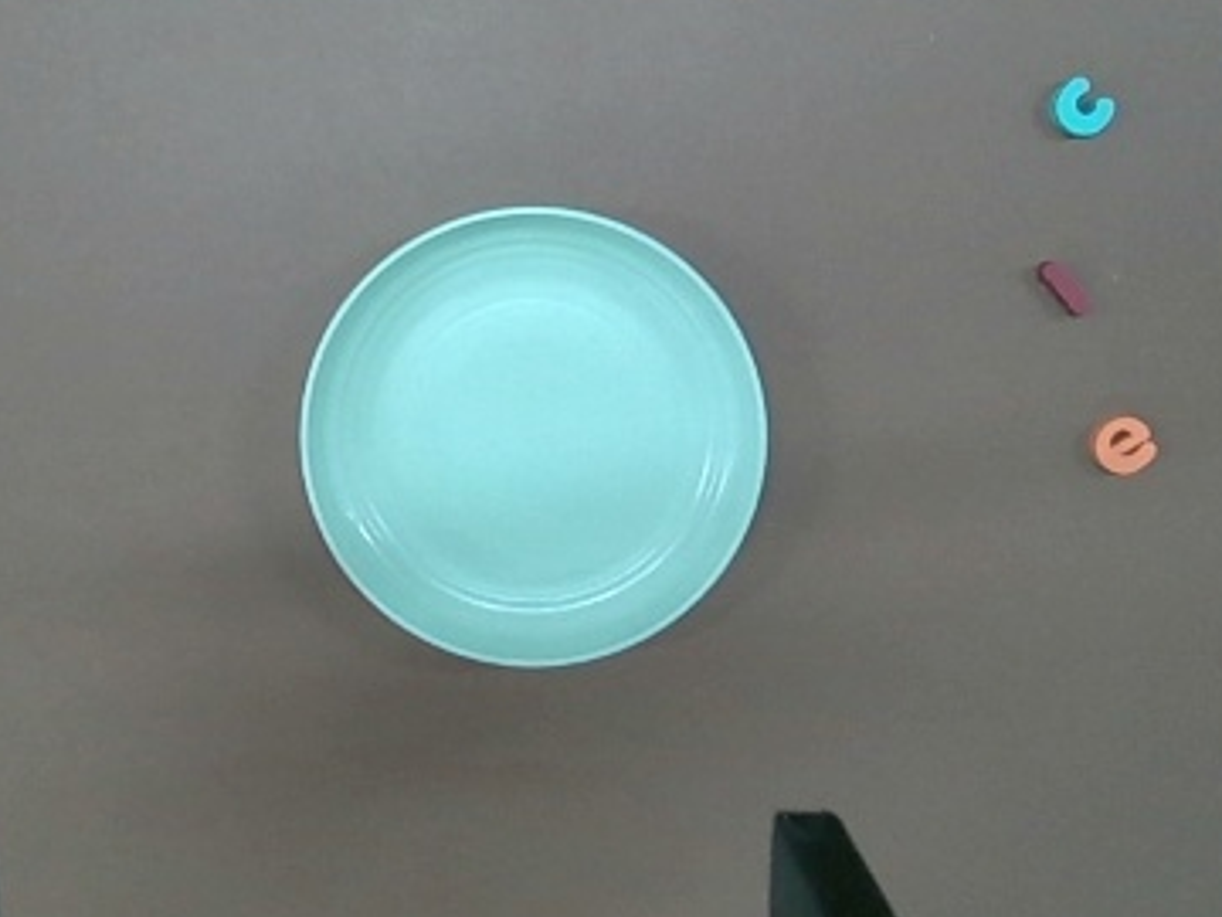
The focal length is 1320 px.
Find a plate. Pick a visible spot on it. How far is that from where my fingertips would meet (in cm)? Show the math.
Where the fingertips would meet: pixel (386, 841), depth ≈ 16.4 cm
Plate: pixel (531, 412), depth ≈ 57.6 cm
Forward = object depth - fingertip depth = 57.6 - 16.4 = 41.2 cm
Right of the fingertips ≈ 3.8 cm
Down from the fingertips ≈ -3.2 cm
Distance = √(forward² + right² + down²) = √(41.2² + 3.8² + (-3.2)²) = 41.5 cm
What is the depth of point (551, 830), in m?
0.599
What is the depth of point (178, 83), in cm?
57.0
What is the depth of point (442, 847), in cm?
60.0
